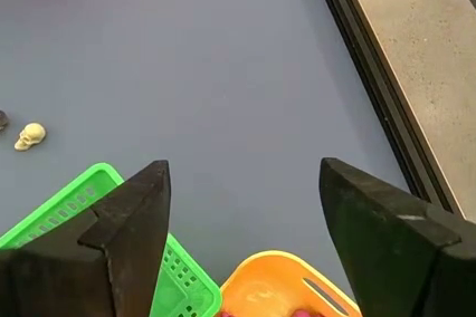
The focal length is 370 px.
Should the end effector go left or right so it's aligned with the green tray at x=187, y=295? left
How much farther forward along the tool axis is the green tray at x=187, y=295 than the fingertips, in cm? 9 cm
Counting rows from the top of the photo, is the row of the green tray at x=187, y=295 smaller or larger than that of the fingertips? larger
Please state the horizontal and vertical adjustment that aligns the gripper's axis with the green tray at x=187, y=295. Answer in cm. left by 3 cm and down by 14 cm
